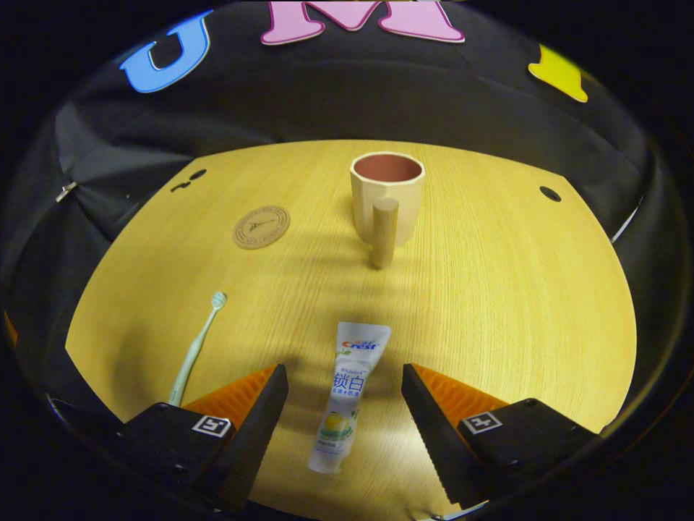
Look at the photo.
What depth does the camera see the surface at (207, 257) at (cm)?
Roughly 30.0 centimetres.
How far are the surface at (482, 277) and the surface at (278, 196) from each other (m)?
Around 0.342 metres.
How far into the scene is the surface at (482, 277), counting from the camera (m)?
Somewhere near 0.245 metres.
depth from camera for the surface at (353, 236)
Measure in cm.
I'd estimate 30.1 centimetres.
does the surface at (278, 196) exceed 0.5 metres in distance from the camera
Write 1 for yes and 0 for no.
0
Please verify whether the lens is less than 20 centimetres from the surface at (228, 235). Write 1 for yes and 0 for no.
0
